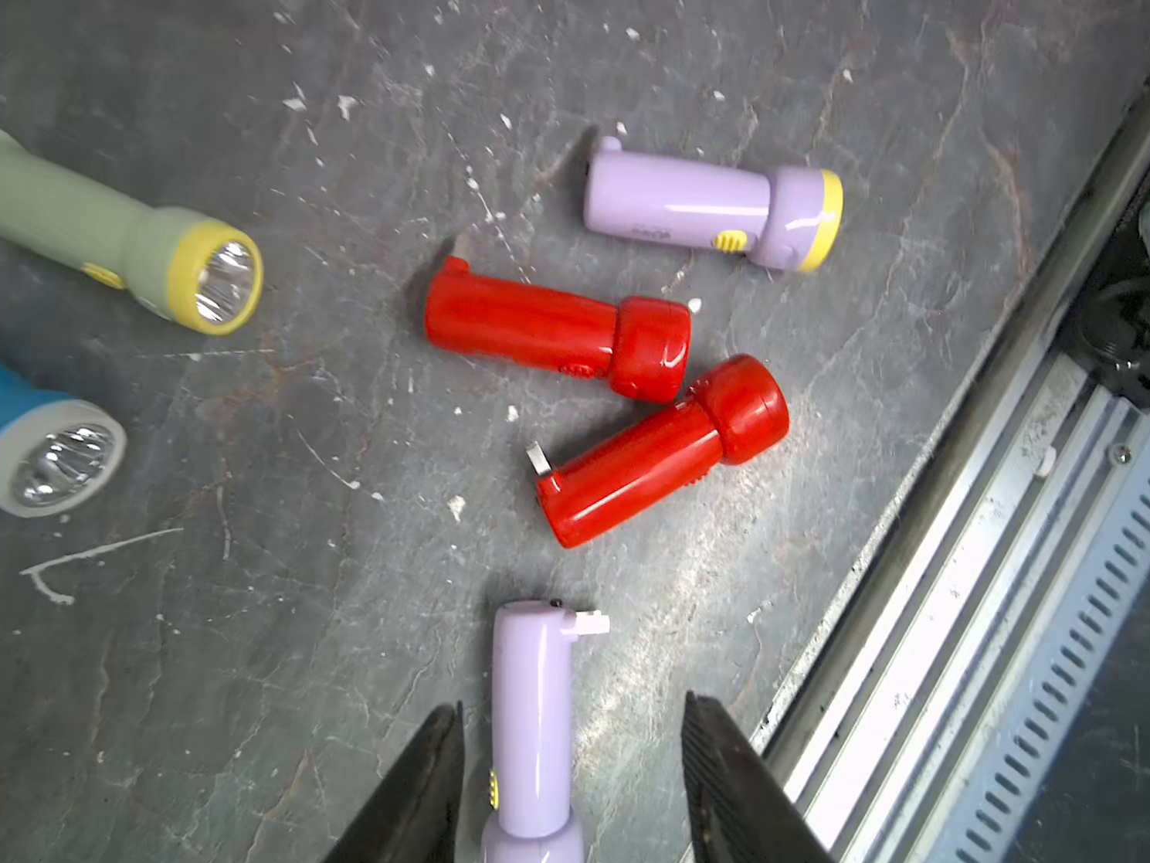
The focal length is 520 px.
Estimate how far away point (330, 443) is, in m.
0.253
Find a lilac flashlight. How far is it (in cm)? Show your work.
Pixel: (768, 217)
Endpoints: (586, 186), (839, 226)
Size in pixels = sqrt((839 - 586)^2 + (226 - 186)^2) = 256 px
Actual size ≈ 12.0 cm
Depth = focal length * actual size / size in pixels = 520 * 12.0 / 256 = 24.4 cm
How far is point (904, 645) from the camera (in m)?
0.284
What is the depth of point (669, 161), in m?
0.246
